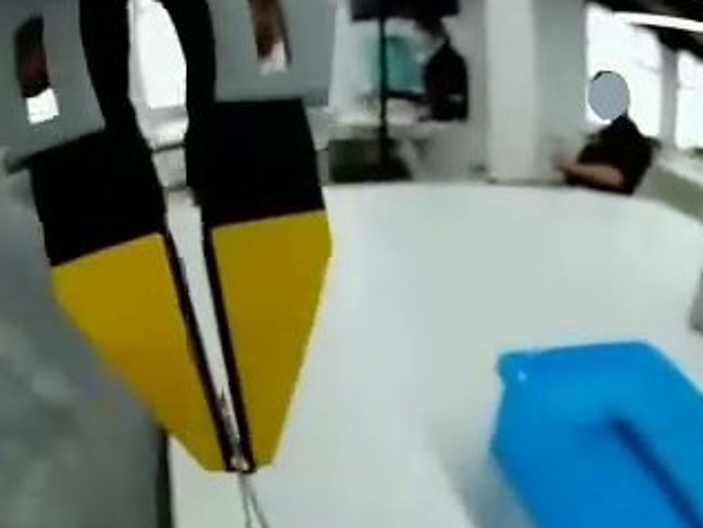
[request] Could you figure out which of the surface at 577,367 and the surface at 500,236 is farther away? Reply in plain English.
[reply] Of the surface at 577,367 and the surface at 500,236, the more remote from the camera is the surface at 500,236.
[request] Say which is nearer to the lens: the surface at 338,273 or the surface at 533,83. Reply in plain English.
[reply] Between the surface at 338,273 and the surface at 533,83, the one that comes first in depth is the surface at 338,273.
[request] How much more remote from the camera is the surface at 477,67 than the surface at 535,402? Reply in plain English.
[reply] The additional distance from the camera to the surface at 477,67, beyond the surface at 535,402, is 379.2 cm.
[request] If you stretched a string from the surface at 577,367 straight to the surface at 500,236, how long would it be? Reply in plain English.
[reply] Measured point to point, the surface at 577,367 and the surface at 500,236 are 36.7 cm apart.
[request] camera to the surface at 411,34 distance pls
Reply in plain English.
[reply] The surface at 411,34 sits 186.8 cm from the camera.
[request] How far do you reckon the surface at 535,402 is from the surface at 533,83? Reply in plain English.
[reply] The straight-line distance between the surface at 535,402 and the surface at 533,83 is 376.3 cm.
